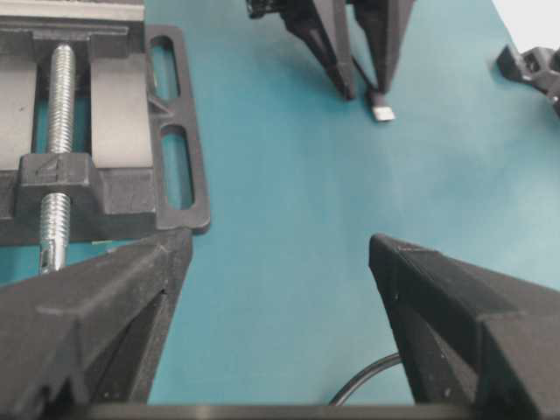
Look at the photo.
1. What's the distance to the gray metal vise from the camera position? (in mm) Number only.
317
